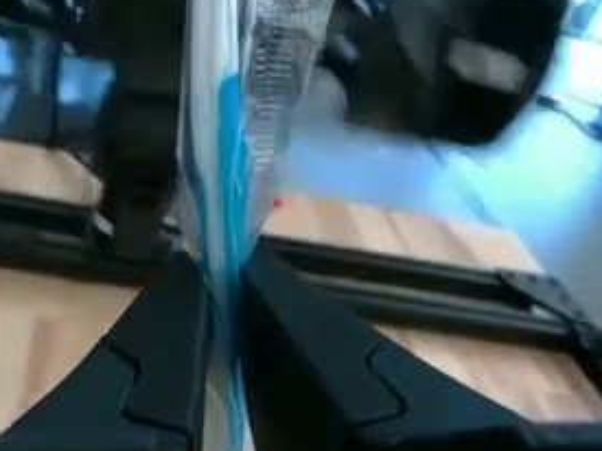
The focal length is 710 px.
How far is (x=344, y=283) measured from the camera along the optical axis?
0.583 m

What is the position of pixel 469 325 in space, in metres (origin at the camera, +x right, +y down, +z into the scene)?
(0.125, 0.075, 0.588)

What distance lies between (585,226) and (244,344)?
2957 millimetres

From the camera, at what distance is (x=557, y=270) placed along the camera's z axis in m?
2.511

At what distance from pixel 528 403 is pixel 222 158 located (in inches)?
19.45

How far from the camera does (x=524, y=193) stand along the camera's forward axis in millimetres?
2953

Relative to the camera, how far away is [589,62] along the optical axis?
15.328ft

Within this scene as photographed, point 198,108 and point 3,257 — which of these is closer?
point 198,108

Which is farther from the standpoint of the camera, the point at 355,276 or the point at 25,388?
the point at 355,276

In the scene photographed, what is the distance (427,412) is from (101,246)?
0.460 meters

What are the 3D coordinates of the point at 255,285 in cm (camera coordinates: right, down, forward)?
(-0.6, 0.8, 9.3)

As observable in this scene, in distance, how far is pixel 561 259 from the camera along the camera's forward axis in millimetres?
2578

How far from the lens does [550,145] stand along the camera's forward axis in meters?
3.557

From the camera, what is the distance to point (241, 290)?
9.8cm

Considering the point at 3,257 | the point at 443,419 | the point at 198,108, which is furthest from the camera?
the point at 3,257

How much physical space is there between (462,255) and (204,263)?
23.71 inches

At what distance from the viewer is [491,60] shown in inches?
9.30

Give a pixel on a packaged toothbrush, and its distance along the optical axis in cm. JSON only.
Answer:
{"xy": [233, 64], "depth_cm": 9.9}
